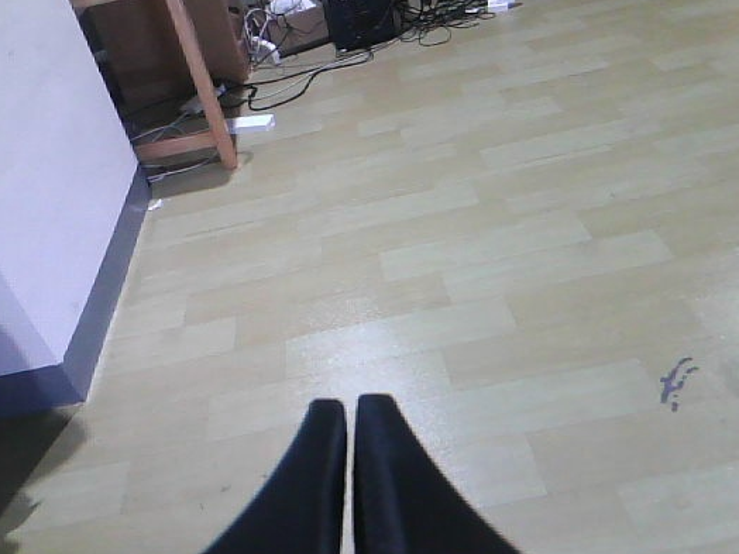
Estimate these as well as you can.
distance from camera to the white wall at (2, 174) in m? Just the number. 1.32
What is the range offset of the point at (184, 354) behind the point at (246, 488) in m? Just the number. 0.32
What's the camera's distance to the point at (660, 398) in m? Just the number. 1.20
